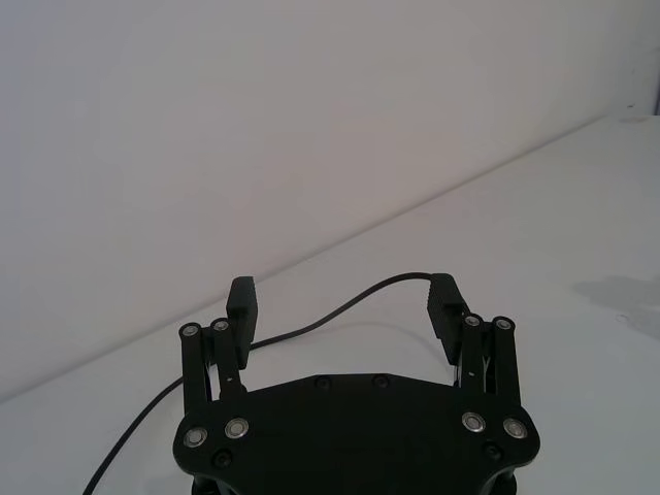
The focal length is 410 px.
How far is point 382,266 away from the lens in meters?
0.47

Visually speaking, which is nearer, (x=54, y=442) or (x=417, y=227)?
(x=54, y=442)

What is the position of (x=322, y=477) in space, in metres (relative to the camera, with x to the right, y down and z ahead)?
(-0.002, 0.053, 0.092)

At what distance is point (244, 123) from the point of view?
408 millimetres

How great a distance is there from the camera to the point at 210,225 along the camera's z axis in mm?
426

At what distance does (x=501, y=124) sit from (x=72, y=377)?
0.63 m

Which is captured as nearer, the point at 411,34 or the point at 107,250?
the point at 107,250

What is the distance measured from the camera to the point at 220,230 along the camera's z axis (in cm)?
43.3

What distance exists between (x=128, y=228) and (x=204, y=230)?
73mm

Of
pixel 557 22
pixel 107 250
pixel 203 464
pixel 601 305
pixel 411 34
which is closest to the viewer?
pixel 203 464

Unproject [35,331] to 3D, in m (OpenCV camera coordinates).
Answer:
(-0.276, 0.078, 0.377)

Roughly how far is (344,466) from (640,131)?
76.6 cm

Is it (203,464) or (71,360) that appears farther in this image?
(71,360)

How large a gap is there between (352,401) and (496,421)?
0.04 meters

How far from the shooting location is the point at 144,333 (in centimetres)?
43.0

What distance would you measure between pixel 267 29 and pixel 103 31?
0.469 ft

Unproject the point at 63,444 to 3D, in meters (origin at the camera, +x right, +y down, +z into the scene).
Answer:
(-0.231, 0.171, 0.349)

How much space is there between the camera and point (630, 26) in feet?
2.19

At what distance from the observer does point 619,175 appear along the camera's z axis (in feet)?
1.67

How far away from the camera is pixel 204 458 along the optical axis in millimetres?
98

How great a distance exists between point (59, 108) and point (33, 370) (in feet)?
0.81

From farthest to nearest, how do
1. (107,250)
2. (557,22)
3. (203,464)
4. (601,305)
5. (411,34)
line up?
(557,22)
(411,34)
(107,250)
(601,305)
(203,464)

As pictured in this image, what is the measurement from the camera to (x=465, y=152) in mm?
571
